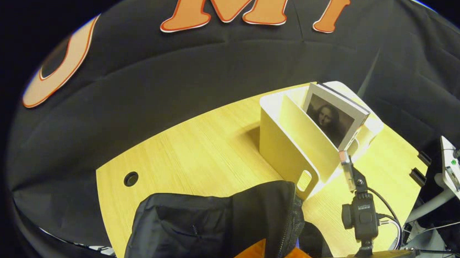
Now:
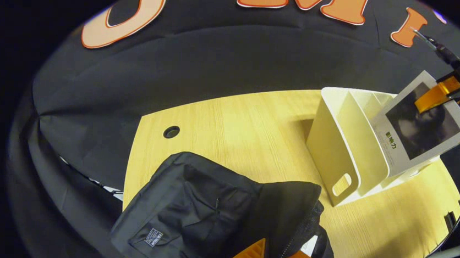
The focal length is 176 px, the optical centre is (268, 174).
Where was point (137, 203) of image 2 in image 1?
[131, 255]
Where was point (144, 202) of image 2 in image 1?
[137, 252]
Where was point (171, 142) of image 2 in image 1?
[135, 189]
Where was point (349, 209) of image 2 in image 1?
[319, 198]
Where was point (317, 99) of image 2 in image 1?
[257, 107]
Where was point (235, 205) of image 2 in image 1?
[214, 224]
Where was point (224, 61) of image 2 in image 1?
[158, 94]
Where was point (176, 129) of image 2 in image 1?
[134, 174]
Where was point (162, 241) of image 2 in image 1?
out of view
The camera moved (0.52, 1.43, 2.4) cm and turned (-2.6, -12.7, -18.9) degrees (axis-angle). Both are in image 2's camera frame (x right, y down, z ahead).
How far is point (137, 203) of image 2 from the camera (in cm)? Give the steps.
In image 1: (131, 255)
Lens distortion: too large to triangulate
Depth ~ 27.1 cm
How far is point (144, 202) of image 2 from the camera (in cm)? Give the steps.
In image 1: (137, 252)
Lens distortion: too large to triangulate
Depth ~ 27.9 cm
